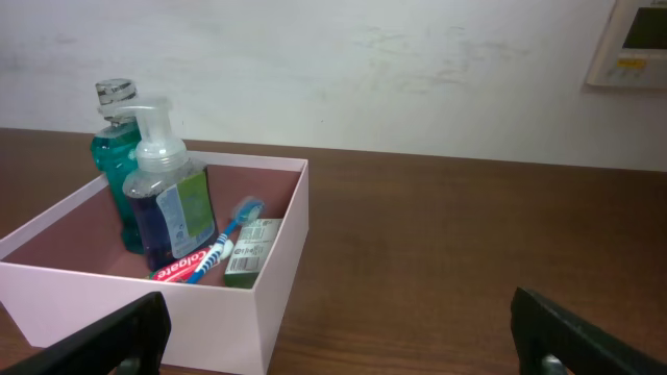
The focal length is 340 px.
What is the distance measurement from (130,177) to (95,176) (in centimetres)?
27.9

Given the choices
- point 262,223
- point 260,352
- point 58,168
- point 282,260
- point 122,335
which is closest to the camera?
point 122,335

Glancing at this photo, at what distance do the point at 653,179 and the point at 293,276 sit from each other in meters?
0.620

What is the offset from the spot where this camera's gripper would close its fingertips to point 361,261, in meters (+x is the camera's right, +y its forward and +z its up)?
(0.033, 0.271, -0.047)

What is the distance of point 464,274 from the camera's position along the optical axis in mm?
352

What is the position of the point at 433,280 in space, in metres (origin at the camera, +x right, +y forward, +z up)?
(0.104, 0.343, -0.096)

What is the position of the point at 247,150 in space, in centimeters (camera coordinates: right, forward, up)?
(-15.2, 61.9, 6.6)

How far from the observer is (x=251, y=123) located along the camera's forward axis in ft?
2.062

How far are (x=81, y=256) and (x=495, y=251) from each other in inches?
16.76

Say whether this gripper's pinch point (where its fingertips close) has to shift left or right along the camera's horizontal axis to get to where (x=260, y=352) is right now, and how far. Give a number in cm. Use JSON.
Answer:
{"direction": "left", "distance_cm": 4.9}

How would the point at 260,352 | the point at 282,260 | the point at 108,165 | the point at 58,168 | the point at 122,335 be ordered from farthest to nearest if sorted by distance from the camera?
the point at 58,168 → the point at 108,165 → the point at 282,260 → the point at 260,352 → the point at 122,335

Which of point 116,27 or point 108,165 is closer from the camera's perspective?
point 108,165

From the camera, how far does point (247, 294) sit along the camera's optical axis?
0.206m

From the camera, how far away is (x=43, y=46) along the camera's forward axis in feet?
1.952

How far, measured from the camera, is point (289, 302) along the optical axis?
1.033 ft

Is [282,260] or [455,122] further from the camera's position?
[455,122]

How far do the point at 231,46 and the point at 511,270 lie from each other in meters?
0.525

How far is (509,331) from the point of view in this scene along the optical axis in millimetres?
292

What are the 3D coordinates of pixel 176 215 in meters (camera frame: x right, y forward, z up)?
(-0.145, 0.319, -0.027)

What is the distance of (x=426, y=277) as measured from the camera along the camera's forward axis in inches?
13.68

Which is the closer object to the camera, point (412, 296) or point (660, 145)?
point (412, 296)

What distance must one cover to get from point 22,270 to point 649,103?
2.640 feet

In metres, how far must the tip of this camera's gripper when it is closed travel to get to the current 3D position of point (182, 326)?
0.179

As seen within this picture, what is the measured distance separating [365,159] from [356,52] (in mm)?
178

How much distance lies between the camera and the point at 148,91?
61.6cm

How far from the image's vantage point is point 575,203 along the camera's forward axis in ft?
1.579

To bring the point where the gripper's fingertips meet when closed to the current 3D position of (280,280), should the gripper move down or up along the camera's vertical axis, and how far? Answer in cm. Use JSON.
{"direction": "down", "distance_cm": 4.3}
